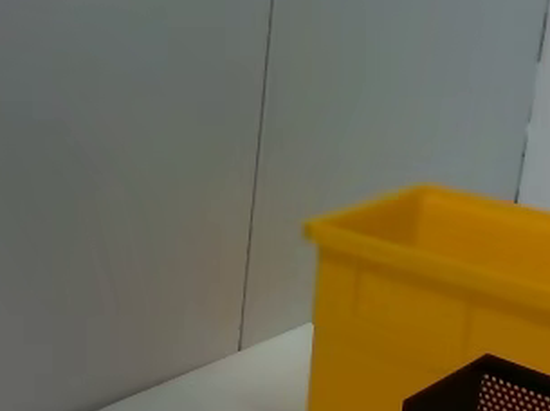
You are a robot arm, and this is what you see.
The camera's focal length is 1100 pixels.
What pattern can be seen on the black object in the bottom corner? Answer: A grid of small dots or holes
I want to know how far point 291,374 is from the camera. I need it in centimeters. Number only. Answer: 70.8
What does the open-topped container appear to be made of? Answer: Plastic
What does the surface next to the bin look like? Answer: A plain, whitish flat surface
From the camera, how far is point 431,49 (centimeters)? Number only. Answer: 85.1
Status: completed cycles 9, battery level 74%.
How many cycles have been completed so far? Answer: The status says 9 cycles have been completed.
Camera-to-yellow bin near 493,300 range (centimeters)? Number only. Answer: 55.3
